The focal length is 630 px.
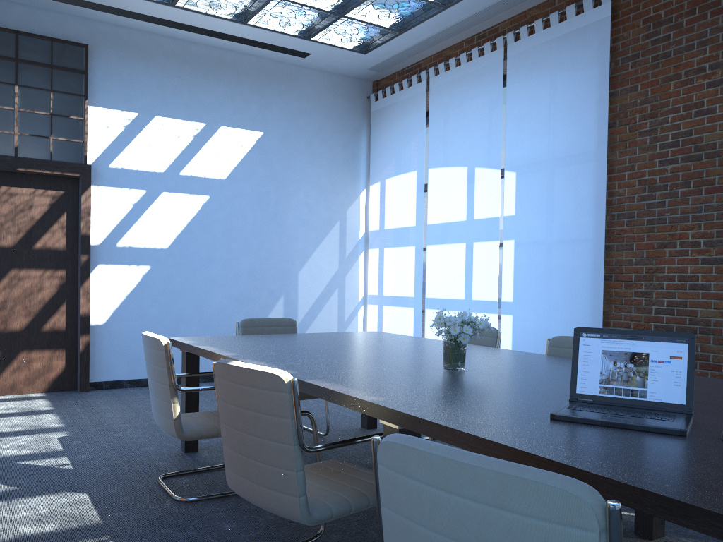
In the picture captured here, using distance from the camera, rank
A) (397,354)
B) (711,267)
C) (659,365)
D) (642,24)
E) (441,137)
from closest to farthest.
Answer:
(659,365) < (397,354) < (711,267) < (642,24) < (441,137)

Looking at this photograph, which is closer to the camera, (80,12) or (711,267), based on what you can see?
(711,267)

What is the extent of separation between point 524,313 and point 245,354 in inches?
135

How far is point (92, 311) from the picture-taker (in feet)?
22.3

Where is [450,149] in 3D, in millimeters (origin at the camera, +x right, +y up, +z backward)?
(1006, 1667, -7105)

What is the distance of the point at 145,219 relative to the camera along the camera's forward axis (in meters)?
7.07

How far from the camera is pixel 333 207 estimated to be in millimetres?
8353

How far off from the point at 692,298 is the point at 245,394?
3.87m

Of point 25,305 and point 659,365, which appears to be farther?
point 25,305

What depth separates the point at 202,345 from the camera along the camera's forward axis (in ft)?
13.2

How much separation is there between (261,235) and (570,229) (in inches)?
150

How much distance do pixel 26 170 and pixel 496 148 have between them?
189 inches

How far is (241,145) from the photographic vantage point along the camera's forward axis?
25.1 ft

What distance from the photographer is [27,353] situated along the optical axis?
21.4 ft

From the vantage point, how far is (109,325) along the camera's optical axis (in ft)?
22.6

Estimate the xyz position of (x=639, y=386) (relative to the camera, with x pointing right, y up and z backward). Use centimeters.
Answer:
(94, -31, -212)

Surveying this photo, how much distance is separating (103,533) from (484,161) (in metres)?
5.12

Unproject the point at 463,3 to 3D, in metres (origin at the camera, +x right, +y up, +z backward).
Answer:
(1.01, 2.88, -6.17)

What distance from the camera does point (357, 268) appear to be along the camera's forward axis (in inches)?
338

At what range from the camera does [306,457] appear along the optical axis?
173 inches

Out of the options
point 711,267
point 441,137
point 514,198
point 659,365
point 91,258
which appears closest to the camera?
point 659,365

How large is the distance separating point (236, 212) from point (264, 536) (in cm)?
522

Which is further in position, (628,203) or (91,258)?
(91,258)
